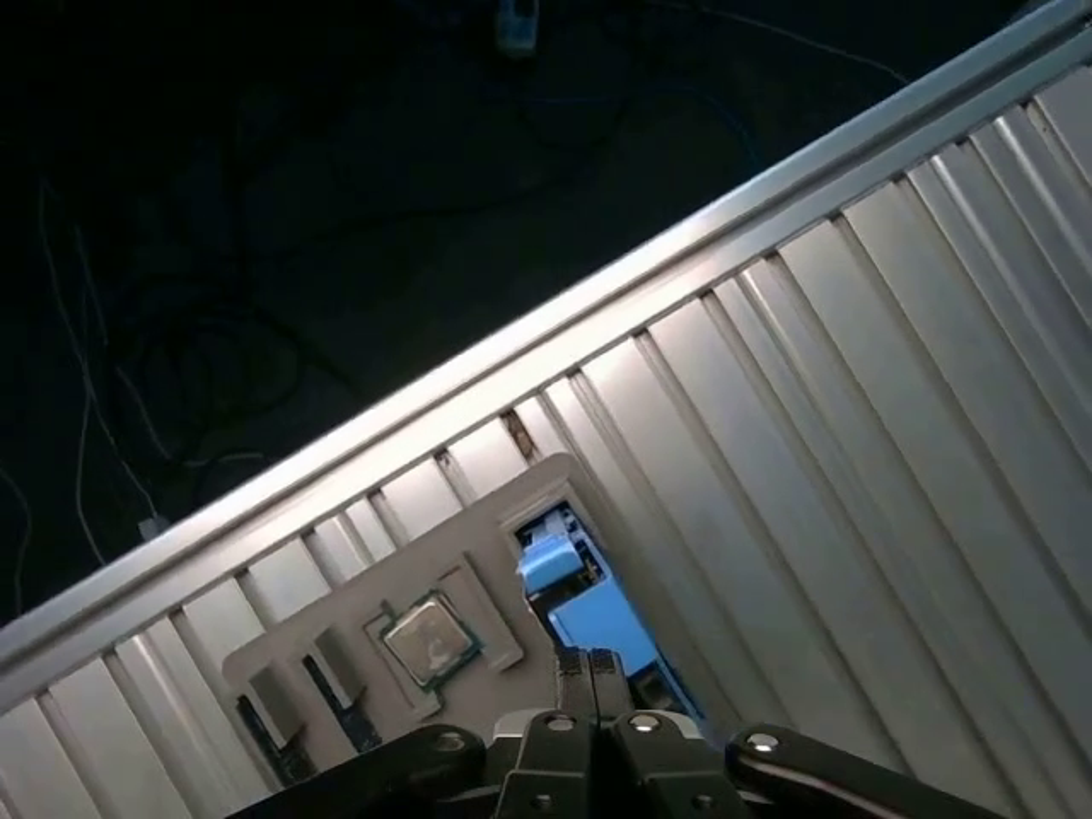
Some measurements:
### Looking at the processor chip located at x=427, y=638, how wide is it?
My estimate is 3.5 centimetres.

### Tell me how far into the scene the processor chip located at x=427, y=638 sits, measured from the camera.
It's about 32.2 centimetres away.

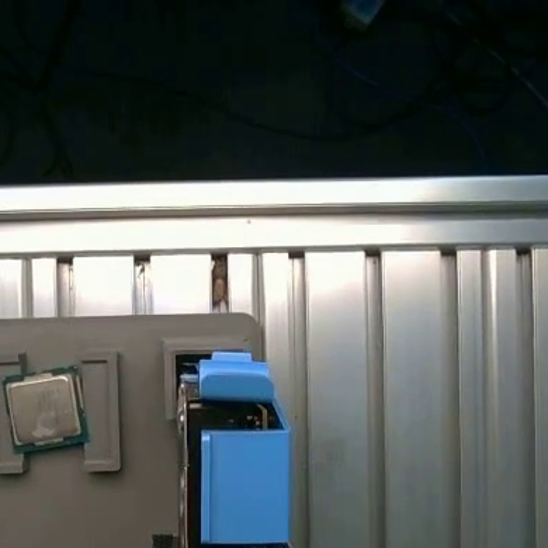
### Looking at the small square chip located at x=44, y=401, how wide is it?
My estimate is 3.4 centimetres.

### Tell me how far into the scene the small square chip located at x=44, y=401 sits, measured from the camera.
It's about 26.5 centimetres away.

